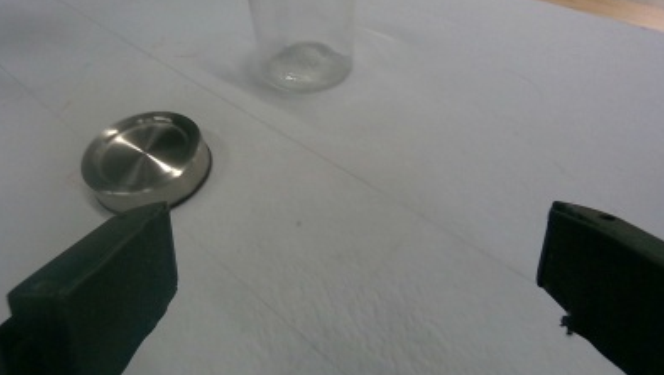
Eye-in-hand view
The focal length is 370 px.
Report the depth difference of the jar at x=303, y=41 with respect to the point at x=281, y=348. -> Approximately 4.0 in.
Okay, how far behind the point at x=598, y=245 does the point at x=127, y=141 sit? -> It's 5.9 in farther away.
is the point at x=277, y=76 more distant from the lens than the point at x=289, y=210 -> Yes
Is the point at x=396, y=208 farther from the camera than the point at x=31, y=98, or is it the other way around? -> the point at x=31, y=98
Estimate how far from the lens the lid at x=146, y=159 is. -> Its depth is about 8.4 in.
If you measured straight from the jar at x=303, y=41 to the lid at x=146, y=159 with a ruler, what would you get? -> I get 5.4 in.
